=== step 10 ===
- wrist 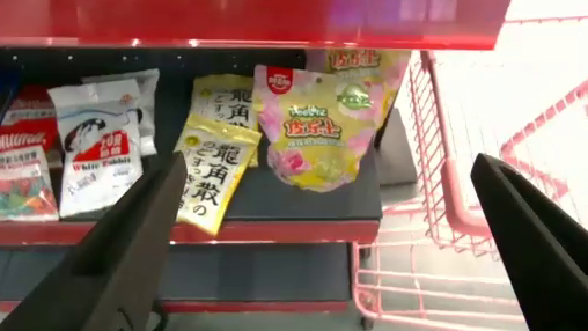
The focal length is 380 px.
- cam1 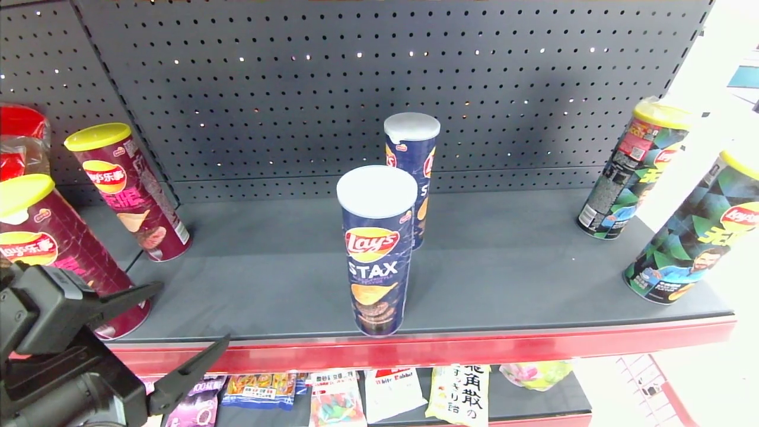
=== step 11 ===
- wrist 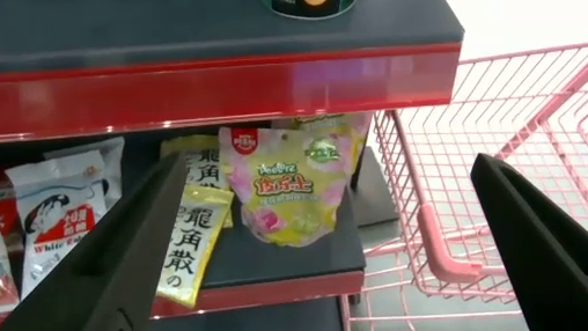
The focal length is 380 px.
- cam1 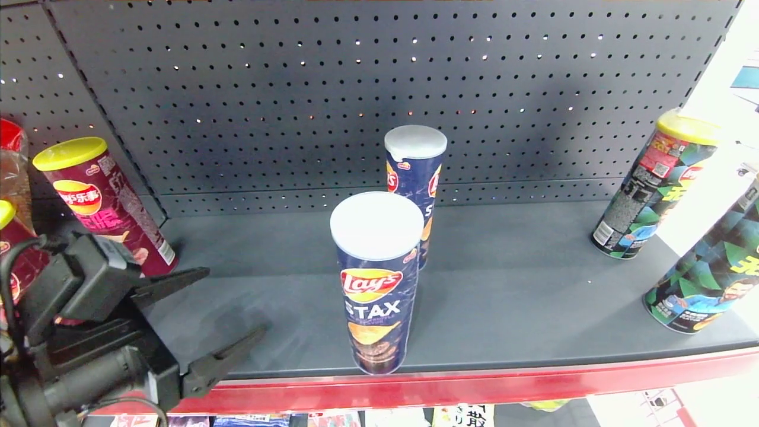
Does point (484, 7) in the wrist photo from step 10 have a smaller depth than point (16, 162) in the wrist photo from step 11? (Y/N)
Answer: Y
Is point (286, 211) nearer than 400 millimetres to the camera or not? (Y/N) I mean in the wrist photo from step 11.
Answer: N
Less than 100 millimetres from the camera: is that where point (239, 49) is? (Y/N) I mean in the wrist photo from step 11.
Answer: N
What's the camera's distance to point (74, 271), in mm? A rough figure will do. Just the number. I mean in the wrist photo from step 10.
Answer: 74
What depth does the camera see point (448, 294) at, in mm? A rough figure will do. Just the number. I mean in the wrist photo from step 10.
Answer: 998
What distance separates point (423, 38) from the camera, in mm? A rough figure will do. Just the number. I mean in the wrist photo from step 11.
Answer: 236
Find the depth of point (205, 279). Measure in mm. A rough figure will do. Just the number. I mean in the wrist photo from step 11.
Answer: 552
